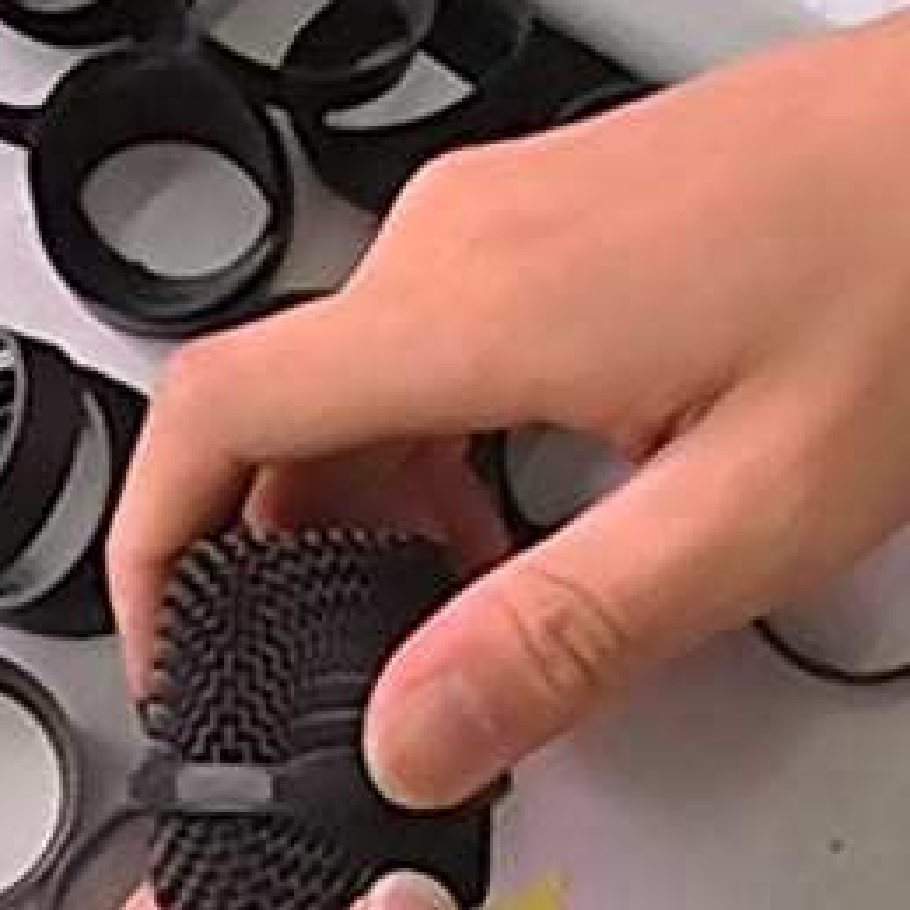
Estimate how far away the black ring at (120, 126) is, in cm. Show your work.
Edges: (159, 45), (159, 339)
Real size ≈ 5.0 cm
Apparent size = 339 - 45 = 294 px
Focal length ≈ 2080 px
Distance from the camera = focal length · real size / apparent size = 2080 · 5.0 / 294 = 35.4 cm
